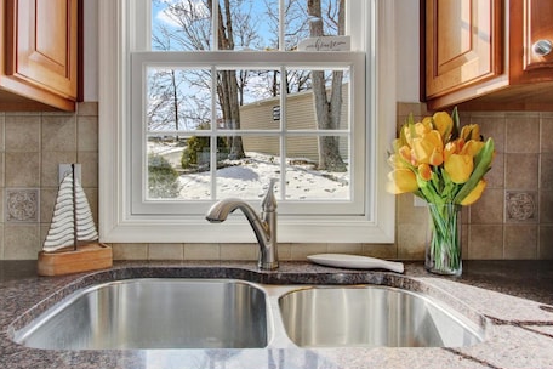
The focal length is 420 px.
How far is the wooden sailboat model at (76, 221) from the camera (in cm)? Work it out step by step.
Edges: (74, 163), (74, 273)
Physical span ≈ 32.9 cm
Span in pixels = 273 − 163 = 110 px
Distance = focal length × physical span / span in pixels = 420 × 32.9 / 110 = 125.6 cm
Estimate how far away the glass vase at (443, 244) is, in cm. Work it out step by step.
Edges: (444, 203), (443, 275)
Physical span ≈ 21.1 cm
Span in pixels = √((444 − 443)² + (275 − 203)²) = 72 px
Distance = focal length × physical span / span in pixels = 420 × 21.1 / 72 = 123.1 cm
